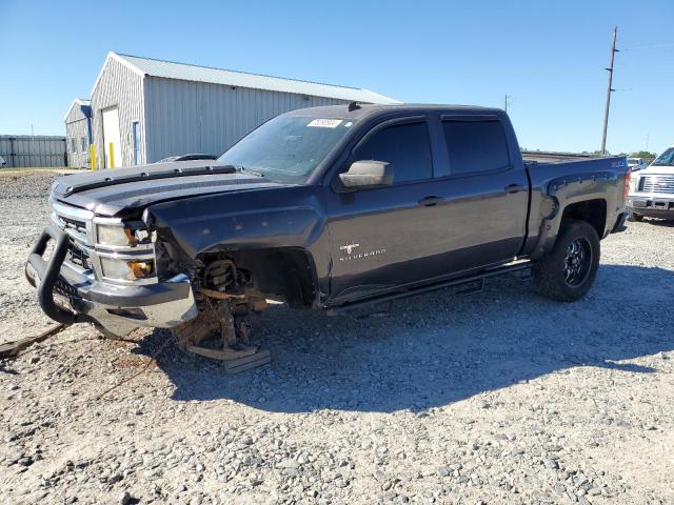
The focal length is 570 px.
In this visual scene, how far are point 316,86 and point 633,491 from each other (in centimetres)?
2686

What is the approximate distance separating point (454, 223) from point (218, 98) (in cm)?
1896

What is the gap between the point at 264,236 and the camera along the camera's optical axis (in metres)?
3.80

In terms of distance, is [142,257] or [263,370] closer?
[142,257]

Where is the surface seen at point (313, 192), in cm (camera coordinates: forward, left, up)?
(409, 17, 43)

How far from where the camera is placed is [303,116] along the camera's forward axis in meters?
5.11

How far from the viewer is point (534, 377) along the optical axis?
4.26 meters

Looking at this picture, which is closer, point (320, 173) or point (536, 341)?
point (320, 173)

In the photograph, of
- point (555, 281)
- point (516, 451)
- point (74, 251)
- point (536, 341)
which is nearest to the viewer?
point (516, 451)

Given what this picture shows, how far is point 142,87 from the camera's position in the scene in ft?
67.5

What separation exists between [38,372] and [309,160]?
2495 millimetres

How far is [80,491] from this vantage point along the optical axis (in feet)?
9.12

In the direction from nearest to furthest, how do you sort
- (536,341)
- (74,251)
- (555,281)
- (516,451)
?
(516,451)
(74,251)
(536,341)
(555,281)

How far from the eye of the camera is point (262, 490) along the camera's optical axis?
2.83m

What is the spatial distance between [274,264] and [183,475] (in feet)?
5.60

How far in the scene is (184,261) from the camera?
3559 millimetres

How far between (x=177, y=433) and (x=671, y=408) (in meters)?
3.21

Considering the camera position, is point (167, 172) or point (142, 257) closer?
point (142, 257)

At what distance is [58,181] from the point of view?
14.4 feet

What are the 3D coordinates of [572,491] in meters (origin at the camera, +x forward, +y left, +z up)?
(2.87, -1.18, -1.21)

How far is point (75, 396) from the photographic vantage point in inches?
148

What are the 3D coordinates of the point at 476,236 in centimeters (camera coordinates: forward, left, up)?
(514, -126, 15)

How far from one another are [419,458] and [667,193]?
11216mm
